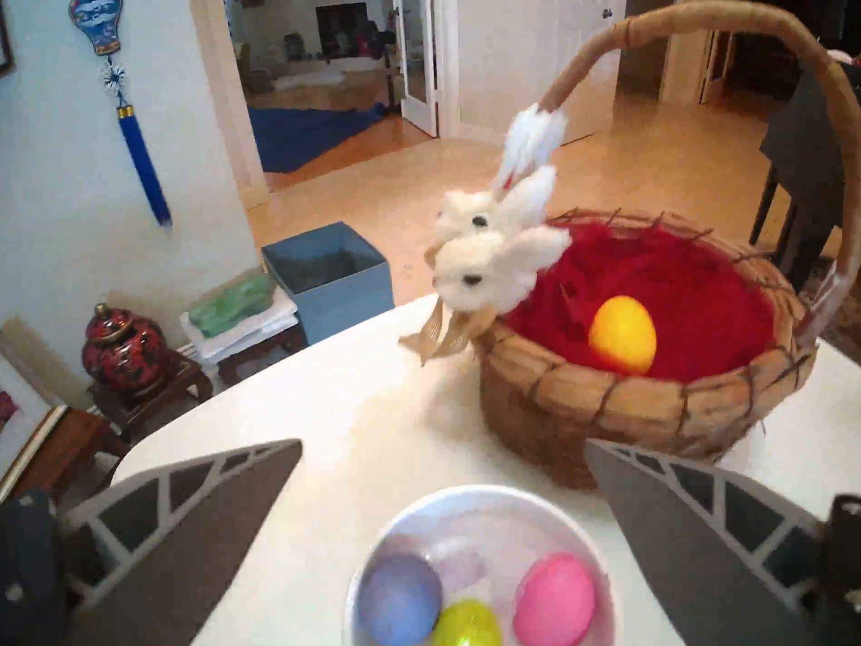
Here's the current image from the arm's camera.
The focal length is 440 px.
Going by the image alone, is the white plush bunny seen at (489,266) on the right or the left of the smooth yellow plastic easter egg seen at (622,332)?
left
In the photo, does the pink egg seen at (557,592) lie right or left of the purple egg seen at (400,594)?
right
Is the white plush bunny narrower than a width of 10 cm? (yes/no)
Yes
For moving the smooth yellow plastic easter egg seen at (622,332) to the purple egg seen at (400,594), state the direction in the image: up or down.
down
